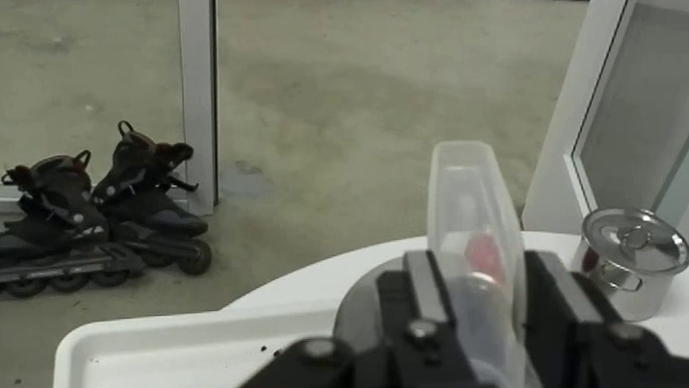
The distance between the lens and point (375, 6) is 3.19 m.
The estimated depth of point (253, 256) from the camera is 1.74 m.
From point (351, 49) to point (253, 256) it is 1.32 m.
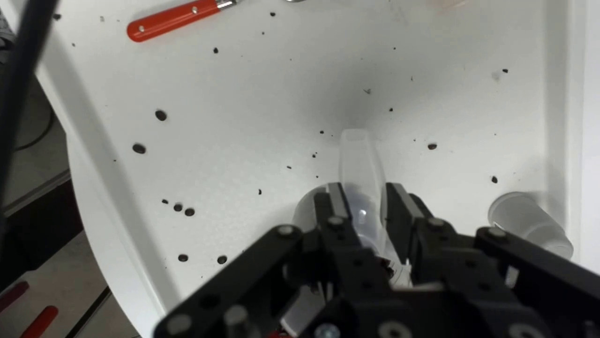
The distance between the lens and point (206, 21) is 0.30 m.
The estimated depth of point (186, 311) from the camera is 0.09 m.
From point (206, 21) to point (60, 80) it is 0.15 m.
